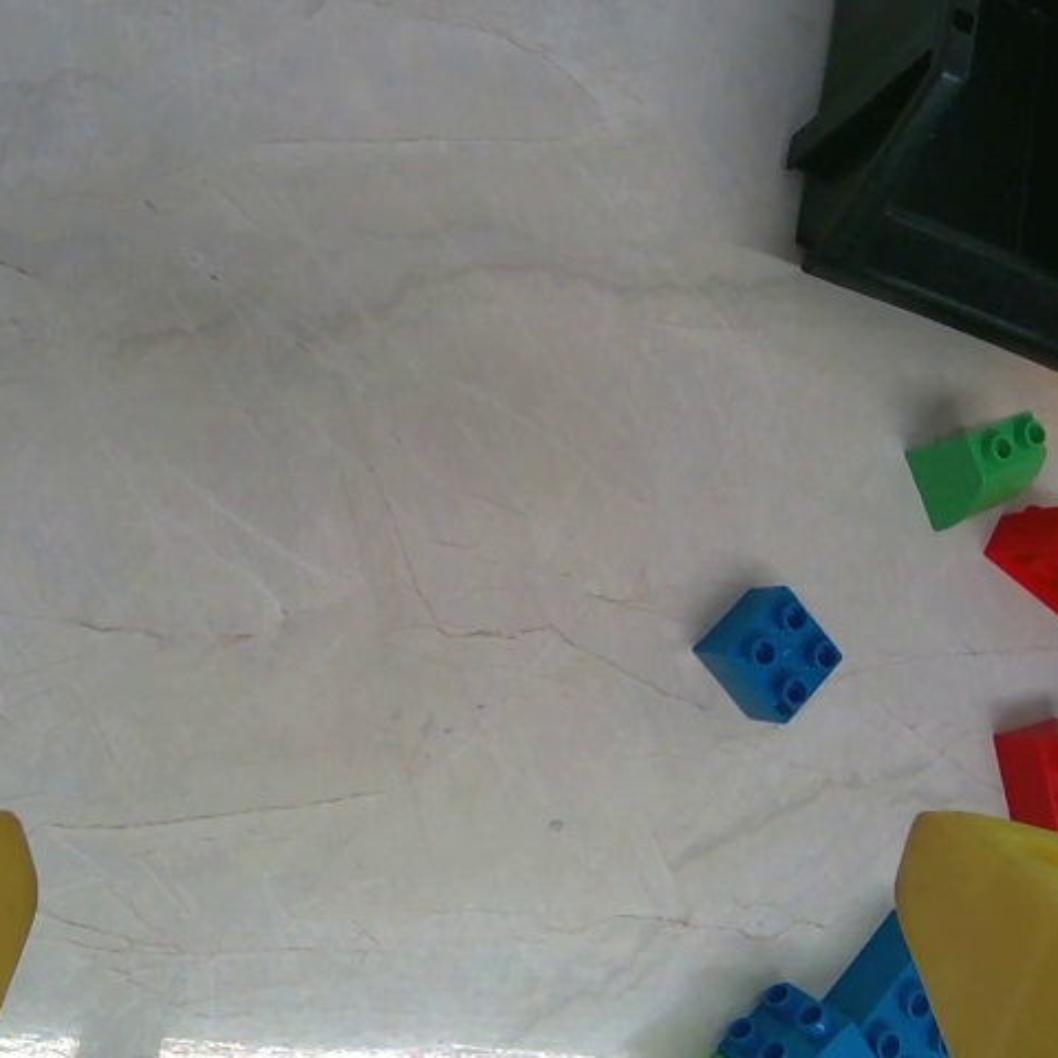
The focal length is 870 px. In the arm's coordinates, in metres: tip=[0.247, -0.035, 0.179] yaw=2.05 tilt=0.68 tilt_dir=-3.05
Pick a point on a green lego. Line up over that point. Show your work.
Green lego: at (968, 472)
Spot straight below the gripper: (294, 749)
Error right in the image ≈ 0.220 m
Error up in the image ≈ 0.087 m
Image right, in the arm's axes = (cos(yaw), sin(yaw)) = (cos(2.05), sin(2.05)) = (-0.461, 0.887)
Image up, in the arm's axes = (-sin(yaw), cos(yaw)) = (-0.887, -0.461)
Move = error right × image right + error up × image up = 0.220 × (-0.461, 0.887) + 0.087 × (-0.887, -0.461) = (-0.179, 0.155) m
Goal = tip + move = (0.247, -0.035) + (-0.179, 0.155) = (0.068, 0.120) m
Distance to move = √((-0.179)² + 0.155²) = 0.237 m
Lined up before the move (within 0.02 m)? 0.237 ≥ 0.02, so no
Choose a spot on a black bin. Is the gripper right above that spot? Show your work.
Black bin: at (988, 148)
Spot straight below the gripper: (294, 749)
Error right in the image ≈ 0.267 m
Error up in the image ≈ 0.228 m
Image right, in the arm's axes = (cos(yaw), sin(yaw)) = (cos(2.05), sin(2.05)) = (-0.461, 0.887)
Image up, in the arm's axes = (-sin(yaw), cos(yaw)) = (-0.887, -0.461)
Move = error right × image right + error up × image up = 0.267 × (-0.461, 0.887) + 0.228 × (-0.887, -0.461) = (-0.325, 0.132) m
Goal = tip + move = (0.247, -0.035) + (-0.325, 0.132) = (-0.078, 0.097) m
Distance to move = √((-0.325)² + 0.132²) = 0.351 m
Lined up (within 0.02 m)? 0.351 ≥ 0.02, so no
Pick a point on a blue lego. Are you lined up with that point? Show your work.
Blue lego: at (768, 651)
Spot straight below the gripper: (294, 749)
Error right in the image ≈ 0.143 m
Error up in the image ≈ 0.027 m
Image right, in the arm's axes = (cos(yaw), sin(yaw)) = (cos(2.05), sin(2.05)) = (-0.461, 0.887)
Image up, in the arm's axes = (-sin(yaw), cos(yaw)) = (-0.887, -0.461)
Move = error right × image right + error up × image up = 0.143 × (-0.461, 0.887) + 0.027 × (-0.887, -0.461) = (-0.090, 0.114) m
Goal = tip + move = (0.247, -0.035) + (-0.090, 0.114) = (0.157, 0.079) m
Distance to move = √((-0.090)² + 0.114²) = 0.145 m
Lined up (within 0.02 m)? 0.145 ≥ 0.02, so no
